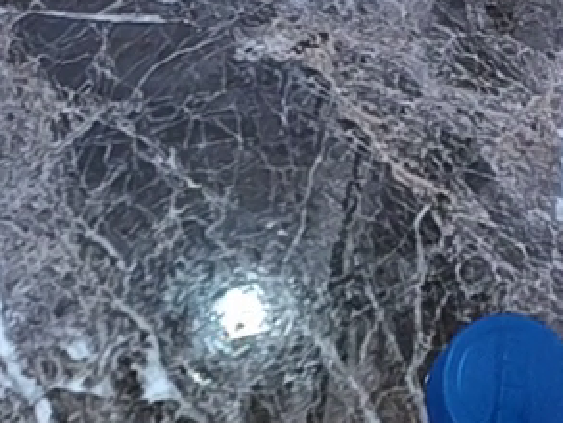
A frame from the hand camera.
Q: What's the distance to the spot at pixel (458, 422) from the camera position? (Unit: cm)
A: Approximately 11.5 cm
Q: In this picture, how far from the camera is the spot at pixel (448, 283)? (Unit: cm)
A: Approximately 14.1 cm
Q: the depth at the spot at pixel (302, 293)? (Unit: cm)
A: Approximately 14.1 cm
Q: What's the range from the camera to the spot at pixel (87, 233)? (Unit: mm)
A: Approximately 150 mm
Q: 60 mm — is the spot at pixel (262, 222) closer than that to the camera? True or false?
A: False
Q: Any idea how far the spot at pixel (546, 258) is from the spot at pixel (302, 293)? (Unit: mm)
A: Approximately 58 mm
